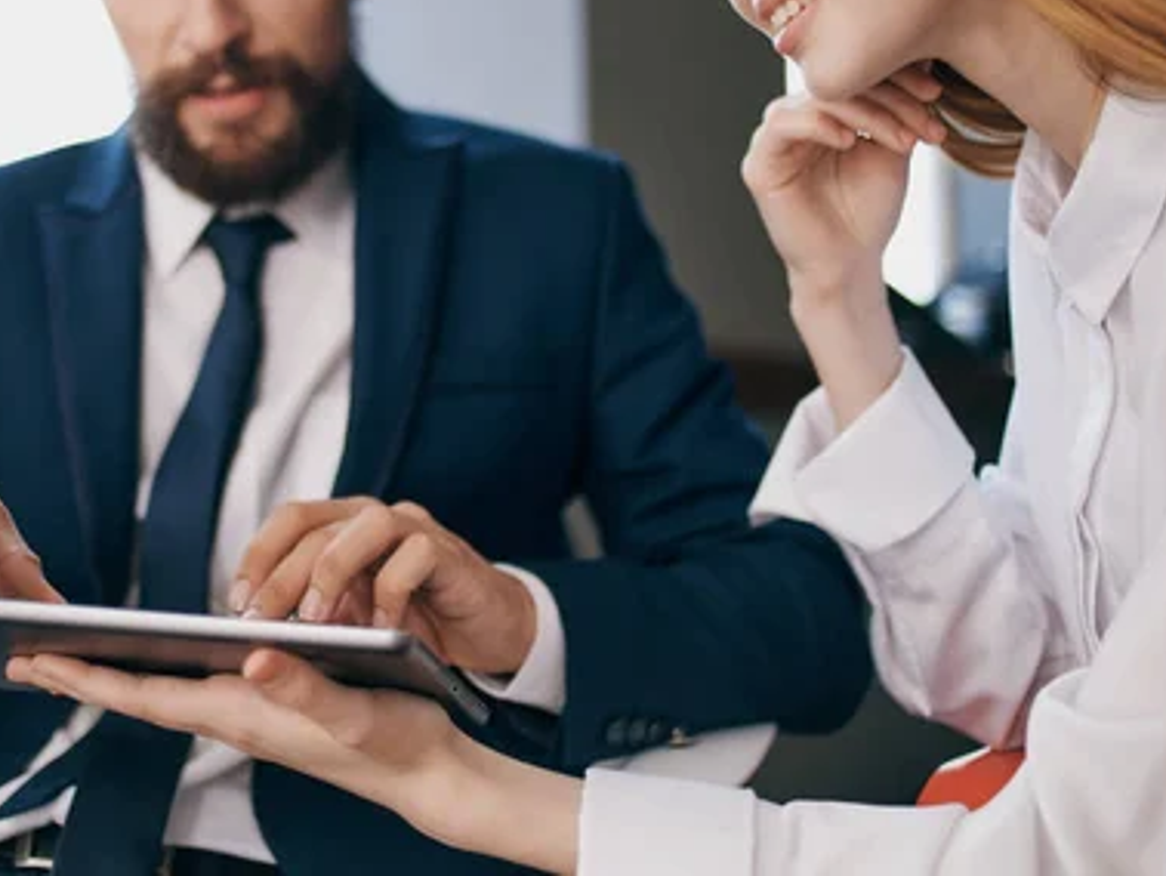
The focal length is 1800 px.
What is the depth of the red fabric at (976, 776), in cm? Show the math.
Edge pixels: (916, 801), (1021, 763)
Real span ≈ 7.9 cm
Span in the image = sqrt((1021 - 916)^2 + (801 - 763)^2) = 112 px
Distance from the camera = focal length * real span / span in the image = 1800 * 7.9 / 112 = 127.0 cm
